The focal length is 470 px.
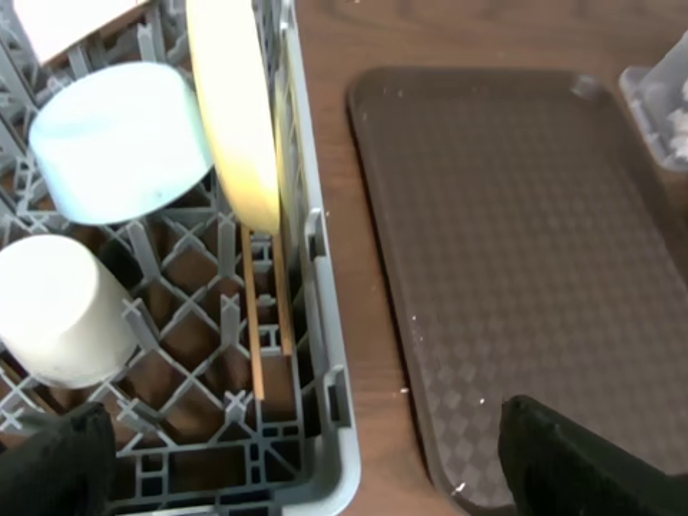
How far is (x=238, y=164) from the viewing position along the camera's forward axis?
0.23 meters

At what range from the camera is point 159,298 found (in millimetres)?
330

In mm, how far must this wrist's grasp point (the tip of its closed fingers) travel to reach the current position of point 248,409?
231

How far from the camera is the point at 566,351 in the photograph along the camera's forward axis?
39.2 cm

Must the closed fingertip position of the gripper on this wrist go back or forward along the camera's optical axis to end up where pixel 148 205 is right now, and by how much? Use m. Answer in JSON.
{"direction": "forward", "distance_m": 0.161}

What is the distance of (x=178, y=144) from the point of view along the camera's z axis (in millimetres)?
258

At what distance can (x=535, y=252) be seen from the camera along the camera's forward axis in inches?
16.85

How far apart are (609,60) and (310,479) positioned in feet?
1.89

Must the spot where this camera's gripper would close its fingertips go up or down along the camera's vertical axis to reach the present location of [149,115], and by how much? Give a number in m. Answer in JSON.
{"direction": "up", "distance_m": 0.112}

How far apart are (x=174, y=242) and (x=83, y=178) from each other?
11.5 centimetres

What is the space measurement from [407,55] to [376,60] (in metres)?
0.04

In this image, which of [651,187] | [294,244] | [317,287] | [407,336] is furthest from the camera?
[651,187]

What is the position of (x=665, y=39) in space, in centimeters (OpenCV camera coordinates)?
(40.0, -27.3, 61.6)

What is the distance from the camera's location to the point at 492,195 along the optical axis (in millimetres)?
446

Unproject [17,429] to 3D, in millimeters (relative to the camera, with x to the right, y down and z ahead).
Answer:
(-210, 111, 279)

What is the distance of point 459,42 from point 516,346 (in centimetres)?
34.7

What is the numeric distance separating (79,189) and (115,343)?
0.09m

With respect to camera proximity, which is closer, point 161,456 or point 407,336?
point 161,456

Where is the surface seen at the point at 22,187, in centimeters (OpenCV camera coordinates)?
(-25.2, -5.6, 34.1)

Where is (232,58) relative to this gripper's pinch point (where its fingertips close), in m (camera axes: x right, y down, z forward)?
(-0.043, -0.128, 0.120)

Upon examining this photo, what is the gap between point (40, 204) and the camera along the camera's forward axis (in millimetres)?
335

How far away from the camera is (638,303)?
0.43 meters

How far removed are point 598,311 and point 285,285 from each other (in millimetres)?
271

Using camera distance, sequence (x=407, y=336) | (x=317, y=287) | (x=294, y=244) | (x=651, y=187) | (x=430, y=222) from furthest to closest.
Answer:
(x=651, y=187)
(x=430, y=222)
(x=407, y=336)
(x=294, y=244)
(x=317, y=287)

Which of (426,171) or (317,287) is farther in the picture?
(426,171)

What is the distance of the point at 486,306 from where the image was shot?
1.293ft
